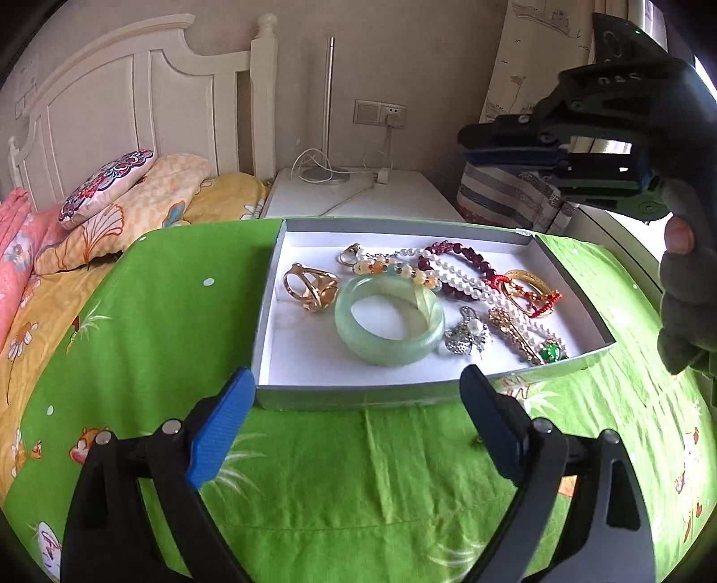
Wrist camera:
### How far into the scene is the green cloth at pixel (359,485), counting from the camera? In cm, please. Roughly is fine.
~12cm

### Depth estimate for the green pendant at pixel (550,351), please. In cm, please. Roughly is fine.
~18cm

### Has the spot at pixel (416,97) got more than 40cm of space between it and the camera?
yes

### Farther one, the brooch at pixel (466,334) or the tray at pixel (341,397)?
the brooch

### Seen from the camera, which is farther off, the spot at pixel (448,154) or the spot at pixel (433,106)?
the spot at pixel (448,154)

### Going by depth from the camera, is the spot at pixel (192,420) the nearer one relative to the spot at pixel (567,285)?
yes

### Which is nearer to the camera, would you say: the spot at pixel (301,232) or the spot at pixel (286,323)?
the spot at pixel (286,323)

